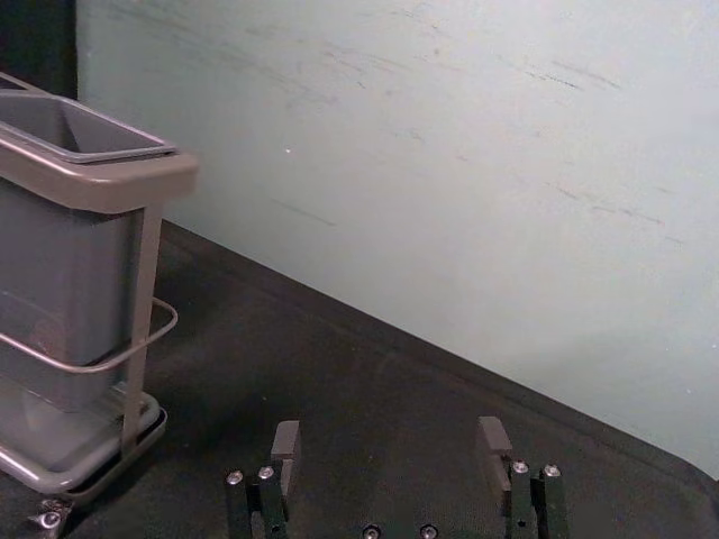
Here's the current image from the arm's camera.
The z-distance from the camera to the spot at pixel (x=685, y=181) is 56.3 centimetres.
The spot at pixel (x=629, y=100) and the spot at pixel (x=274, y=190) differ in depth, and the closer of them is the spot at pixel (x=629, y=100).
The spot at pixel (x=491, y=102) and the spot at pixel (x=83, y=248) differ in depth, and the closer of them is the spot at pixel (x=83, y=248).
